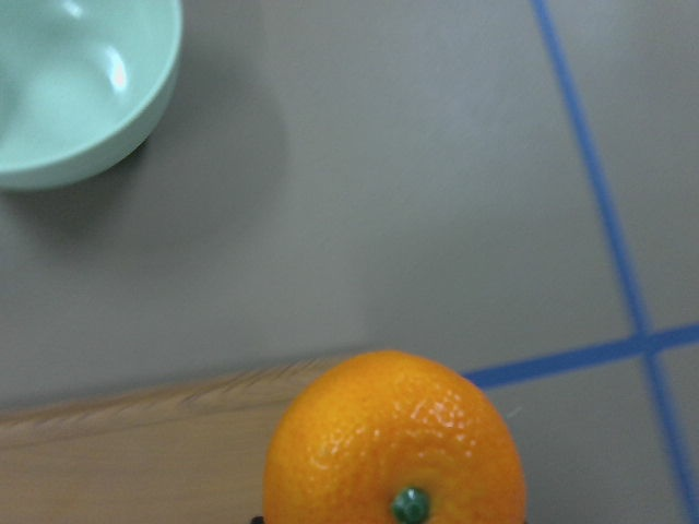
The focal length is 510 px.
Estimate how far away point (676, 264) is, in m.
0.275
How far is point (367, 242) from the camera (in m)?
0.258
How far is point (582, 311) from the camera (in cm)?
26.1
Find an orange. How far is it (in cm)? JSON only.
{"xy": [389, 425], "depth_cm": 13.1}
